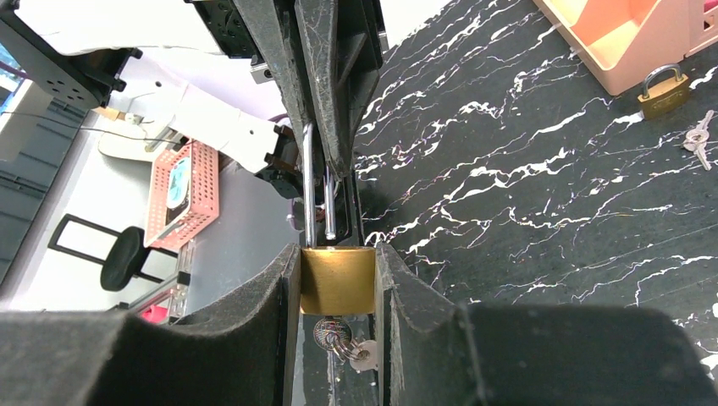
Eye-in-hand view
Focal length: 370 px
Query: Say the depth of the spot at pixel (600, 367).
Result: roughly 30mm
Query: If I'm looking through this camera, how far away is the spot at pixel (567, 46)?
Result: roughly 442mm
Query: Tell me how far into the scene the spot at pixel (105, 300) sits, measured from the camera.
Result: roughly 1962mm
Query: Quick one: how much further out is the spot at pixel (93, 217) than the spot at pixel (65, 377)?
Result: roughly 2090mm
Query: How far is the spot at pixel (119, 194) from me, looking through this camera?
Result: roughly 2307mm
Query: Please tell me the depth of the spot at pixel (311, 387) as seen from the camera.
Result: roughly 485mm
